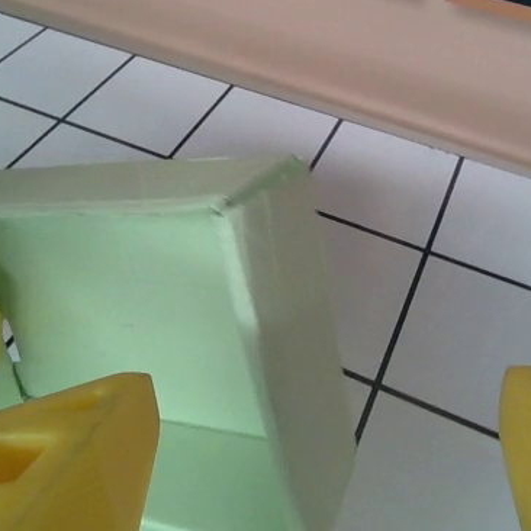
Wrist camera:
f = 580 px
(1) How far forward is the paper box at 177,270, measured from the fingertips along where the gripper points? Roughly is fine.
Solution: 0.08 m.
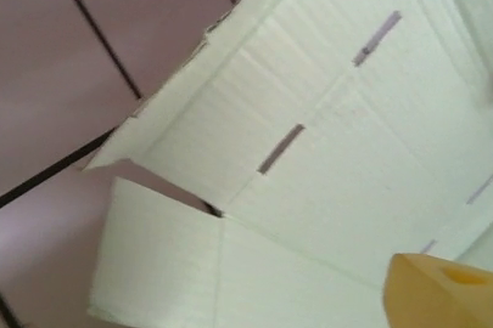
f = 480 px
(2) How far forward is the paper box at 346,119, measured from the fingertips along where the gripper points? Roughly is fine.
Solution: 0.07 m.
